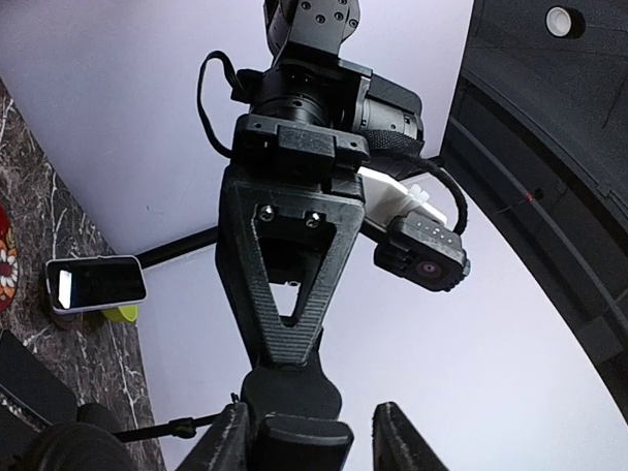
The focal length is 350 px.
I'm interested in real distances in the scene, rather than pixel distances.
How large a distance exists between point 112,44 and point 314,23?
447 millimetres

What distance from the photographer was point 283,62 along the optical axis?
229mm

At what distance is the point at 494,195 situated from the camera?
125.94 inches

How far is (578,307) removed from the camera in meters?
2.555

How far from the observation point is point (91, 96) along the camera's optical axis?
0.499 metres

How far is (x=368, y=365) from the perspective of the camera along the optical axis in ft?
2.251

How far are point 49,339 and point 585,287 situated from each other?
3458 mm

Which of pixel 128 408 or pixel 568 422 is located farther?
pixel 568 422

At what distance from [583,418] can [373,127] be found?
2.629 feet

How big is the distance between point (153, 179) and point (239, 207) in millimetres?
641

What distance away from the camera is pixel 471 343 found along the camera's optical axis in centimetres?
69.5

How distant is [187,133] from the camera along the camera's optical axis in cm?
65.6

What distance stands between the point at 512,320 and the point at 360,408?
0.404 metres

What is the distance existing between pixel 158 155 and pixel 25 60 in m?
0.333

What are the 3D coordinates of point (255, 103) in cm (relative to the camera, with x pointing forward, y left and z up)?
(22.2, 3.9, 8.8)

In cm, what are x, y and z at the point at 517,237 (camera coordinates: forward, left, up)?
(301.3, -195.8, -1.1)

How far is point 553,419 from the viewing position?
1.857ft

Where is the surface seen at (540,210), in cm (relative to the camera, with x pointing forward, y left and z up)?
(205.6, -153.5, 17.5)

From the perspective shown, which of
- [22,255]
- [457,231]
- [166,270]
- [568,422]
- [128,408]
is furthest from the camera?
[166,270]

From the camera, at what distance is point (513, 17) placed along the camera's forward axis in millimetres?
2228

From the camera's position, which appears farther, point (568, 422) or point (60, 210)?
point (568, 422)

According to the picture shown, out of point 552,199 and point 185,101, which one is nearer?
point 185,101

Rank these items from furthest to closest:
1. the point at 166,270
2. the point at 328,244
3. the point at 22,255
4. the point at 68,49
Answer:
the point at 166,270 → the point at 68,49 → the point at 22,255 → the point at 328,244
